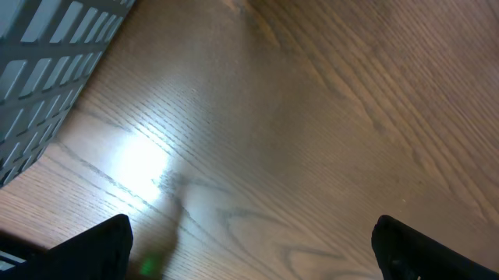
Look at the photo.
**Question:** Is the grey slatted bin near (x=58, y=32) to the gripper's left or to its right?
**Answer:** left

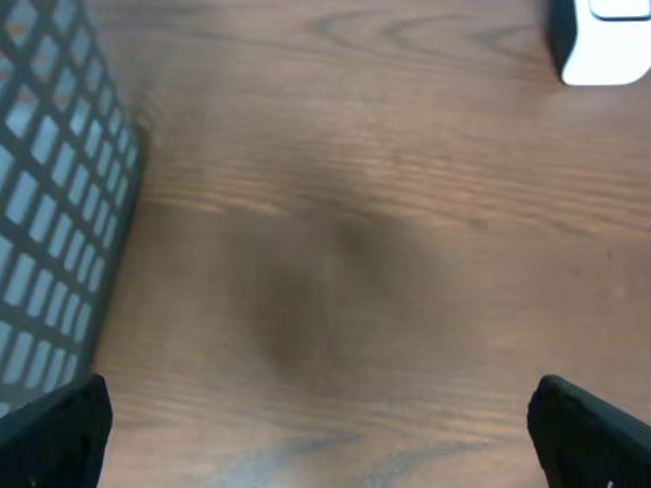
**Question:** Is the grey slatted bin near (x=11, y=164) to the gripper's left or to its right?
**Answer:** left

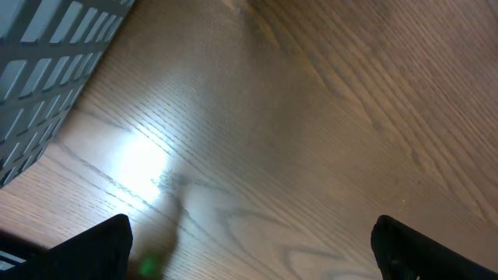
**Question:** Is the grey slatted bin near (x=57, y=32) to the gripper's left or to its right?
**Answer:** left

